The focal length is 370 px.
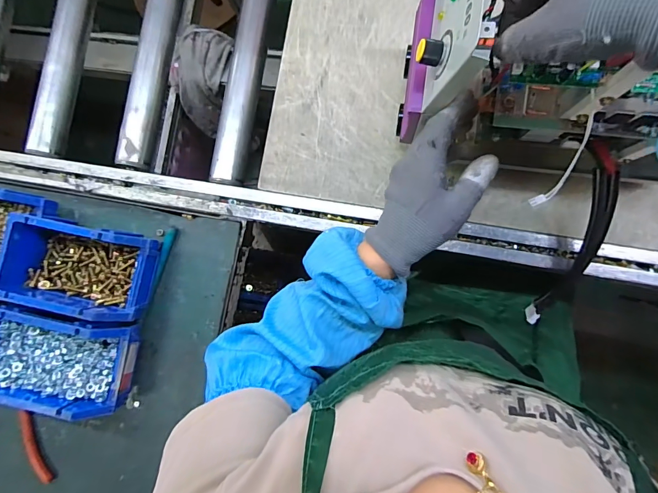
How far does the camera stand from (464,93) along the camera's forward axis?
11.82 inches

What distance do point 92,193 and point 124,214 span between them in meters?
0.068

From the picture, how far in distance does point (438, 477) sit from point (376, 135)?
1.256 feet

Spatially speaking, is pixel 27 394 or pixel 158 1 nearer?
pixel 27 394

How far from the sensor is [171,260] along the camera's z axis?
48.8 centimetres

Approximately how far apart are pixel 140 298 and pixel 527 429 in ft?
1.384

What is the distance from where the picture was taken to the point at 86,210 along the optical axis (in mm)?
509

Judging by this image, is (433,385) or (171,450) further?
(171,450)

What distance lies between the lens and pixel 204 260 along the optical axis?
481 millimetres

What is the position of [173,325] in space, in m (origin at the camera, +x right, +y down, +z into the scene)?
(-0.199, 0.099, 0.482)

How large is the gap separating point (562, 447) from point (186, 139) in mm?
1142

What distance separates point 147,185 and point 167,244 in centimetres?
10.2

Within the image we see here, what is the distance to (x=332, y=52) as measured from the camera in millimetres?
491

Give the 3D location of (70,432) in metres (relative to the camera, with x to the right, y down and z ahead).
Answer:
(-0.334, 0.238, 0.493)

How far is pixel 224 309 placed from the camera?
47.4 centimetres

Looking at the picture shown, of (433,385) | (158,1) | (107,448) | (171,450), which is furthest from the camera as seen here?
(158,1)

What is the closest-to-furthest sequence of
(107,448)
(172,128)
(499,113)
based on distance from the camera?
(499,113), (107,448), (172,128)

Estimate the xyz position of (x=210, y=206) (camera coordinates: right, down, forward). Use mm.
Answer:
(-162, -56, 504)

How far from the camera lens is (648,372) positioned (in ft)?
3.720

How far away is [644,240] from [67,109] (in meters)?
0.828

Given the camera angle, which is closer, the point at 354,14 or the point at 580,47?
the point at 580,47

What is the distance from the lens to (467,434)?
22.8cm

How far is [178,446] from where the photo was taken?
30.1cm
